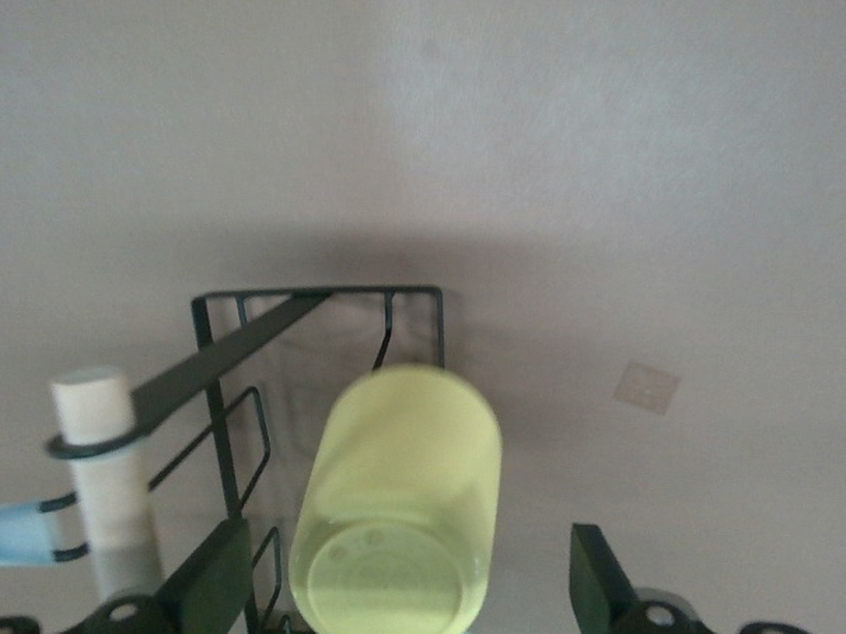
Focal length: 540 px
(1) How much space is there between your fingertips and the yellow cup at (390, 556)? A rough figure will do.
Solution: Looks like 1 centimeter.
